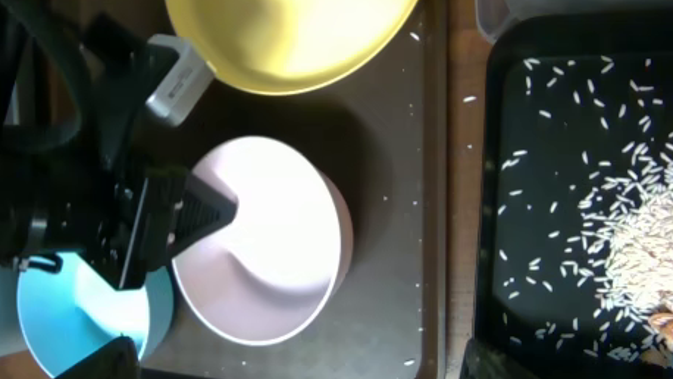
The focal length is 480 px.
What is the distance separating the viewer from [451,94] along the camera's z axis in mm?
296

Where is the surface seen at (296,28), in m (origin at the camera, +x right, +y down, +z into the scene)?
(-0.027, -0.107, 0.319)

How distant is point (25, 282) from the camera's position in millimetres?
329

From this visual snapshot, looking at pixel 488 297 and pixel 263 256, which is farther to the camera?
pixel 263 256

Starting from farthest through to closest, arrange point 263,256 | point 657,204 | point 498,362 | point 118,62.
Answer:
point 263,256 > point 657,204 > point 118,62 > point 498,362

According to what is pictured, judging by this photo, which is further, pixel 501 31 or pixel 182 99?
pixel 501 31

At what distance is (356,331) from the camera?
1.012 feet

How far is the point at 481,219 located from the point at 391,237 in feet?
0.177

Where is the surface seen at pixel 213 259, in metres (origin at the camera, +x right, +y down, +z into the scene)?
(-0.081, 0.046, 0.307)

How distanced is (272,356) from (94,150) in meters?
0.184

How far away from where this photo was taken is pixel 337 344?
1.022 ft

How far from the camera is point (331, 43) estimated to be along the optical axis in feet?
1.023

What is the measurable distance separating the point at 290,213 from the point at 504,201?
5.12 inches

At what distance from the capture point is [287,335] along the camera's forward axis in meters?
0.278

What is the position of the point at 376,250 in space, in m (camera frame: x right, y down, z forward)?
(0.025, 0.039, 0.306)

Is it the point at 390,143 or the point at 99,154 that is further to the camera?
the point at 390,143

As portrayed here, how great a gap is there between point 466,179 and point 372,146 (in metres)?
0.061

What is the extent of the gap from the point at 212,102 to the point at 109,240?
5.54 inches

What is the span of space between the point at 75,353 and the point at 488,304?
29.7cm

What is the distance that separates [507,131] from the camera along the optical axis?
0.941ft

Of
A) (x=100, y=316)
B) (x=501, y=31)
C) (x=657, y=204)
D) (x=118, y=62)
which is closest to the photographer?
(x=118, y=62)

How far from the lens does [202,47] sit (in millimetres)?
328

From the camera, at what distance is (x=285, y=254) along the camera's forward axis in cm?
31.4
